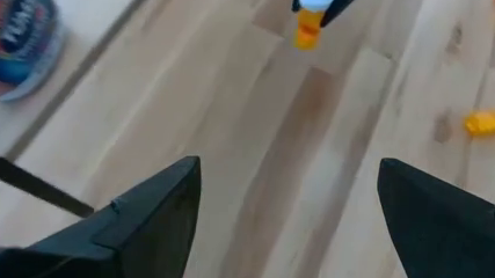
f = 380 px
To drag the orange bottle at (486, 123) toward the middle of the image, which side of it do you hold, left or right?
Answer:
left
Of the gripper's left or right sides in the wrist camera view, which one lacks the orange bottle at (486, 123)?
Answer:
left
